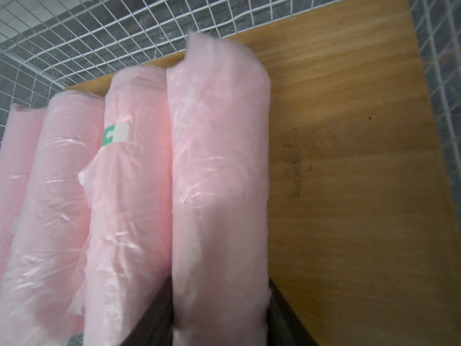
The pale pink roll at <219, 83>: nearer than 40mm to the end effector's fingertips? -> Nope
